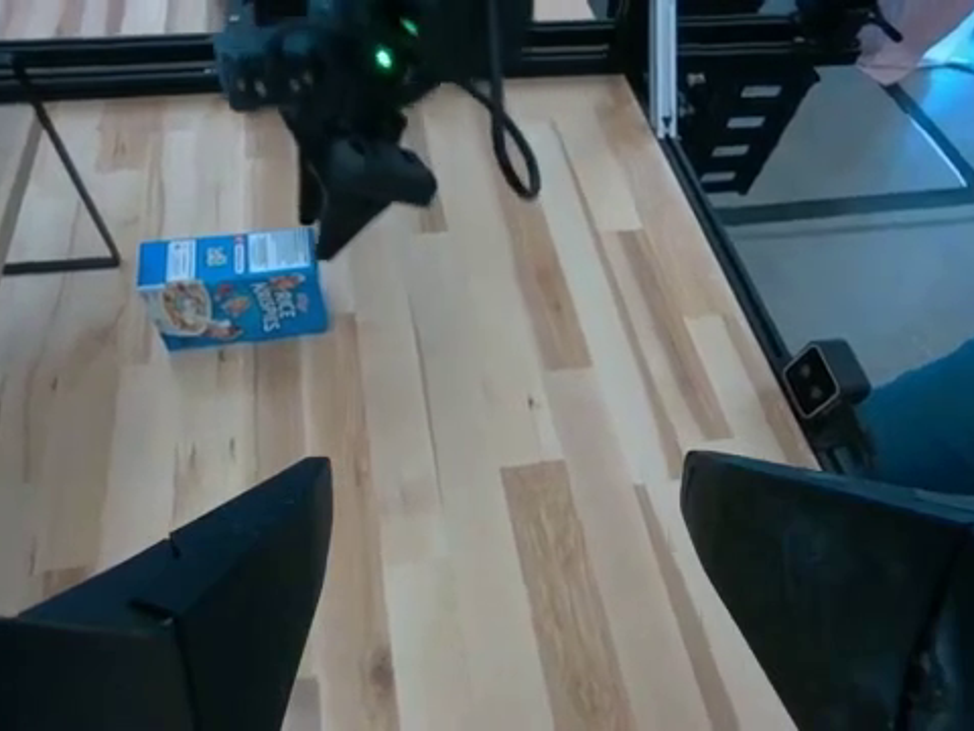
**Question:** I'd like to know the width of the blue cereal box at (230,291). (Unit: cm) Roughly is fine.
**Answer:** About 8 centimeters

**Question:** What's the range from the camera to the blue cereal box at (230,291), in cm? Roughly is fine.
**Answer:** About 46 centimeters

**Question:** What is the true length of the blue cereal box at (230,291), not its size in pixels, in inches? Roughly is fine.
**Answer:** About 5 inches

